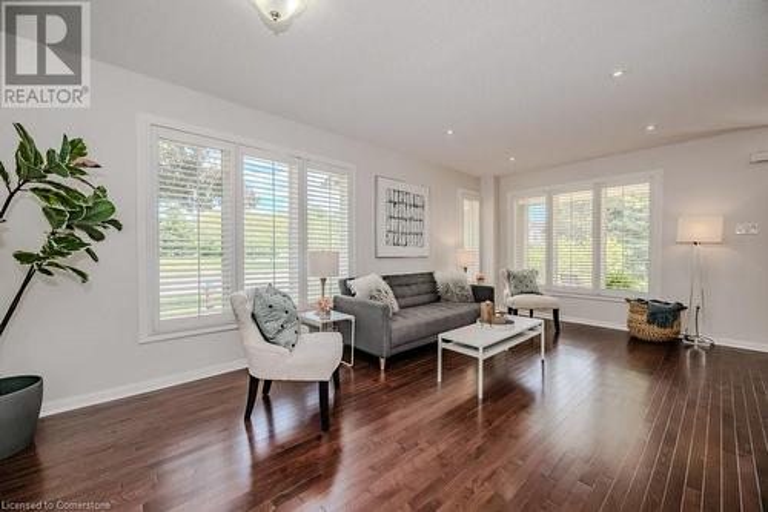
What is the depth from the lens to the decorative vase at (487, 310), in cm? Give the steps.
Edge pixels: (487, 300), (487, 323)
Physical size across the view ≈ 24.4 cm
Size in the image = 323 − 300 = 23 px
Focal length ≈ 310 px
Distance = focal length × physical size / size in the image = 310 × 24.4 / 23 = 328.9 cm
